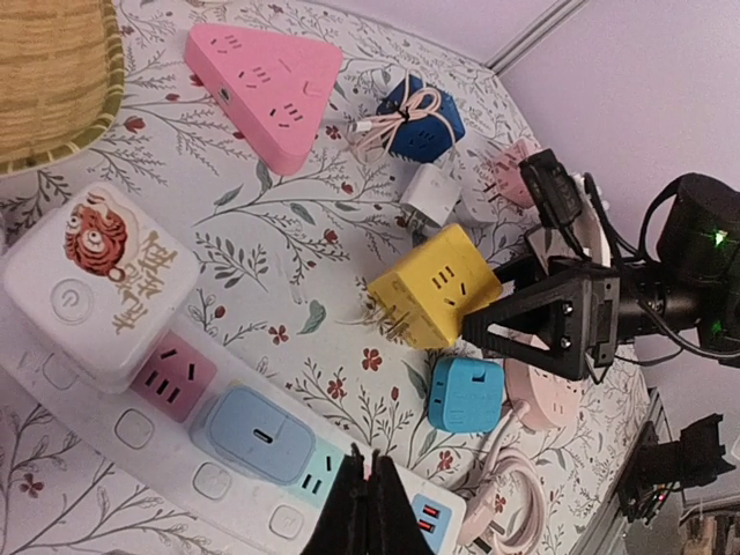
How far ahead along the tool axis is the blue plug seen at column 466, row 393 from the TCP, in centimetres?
about 14.5cm
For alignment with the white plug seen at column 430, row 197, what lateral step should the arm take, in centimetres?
5.3cm right
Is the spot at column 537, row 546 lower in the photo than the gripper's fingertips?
yes
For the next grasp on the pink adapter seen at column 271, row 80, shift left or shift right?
left
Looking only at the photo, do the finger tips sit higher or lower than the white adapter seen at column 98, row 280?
lower
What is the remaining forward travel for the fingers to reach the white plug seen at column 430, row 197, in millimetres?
about 260mm
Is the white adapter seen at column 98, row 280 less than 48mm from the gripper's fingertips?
no
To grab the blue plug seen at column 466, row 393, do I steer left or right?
right
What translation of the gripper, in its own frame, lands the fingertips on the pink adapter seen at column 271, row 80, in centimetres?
7.3cm left, then 10.3cm up, then 24.1cm forward
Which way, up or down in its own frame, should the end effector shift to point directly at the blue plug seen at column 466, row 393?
down
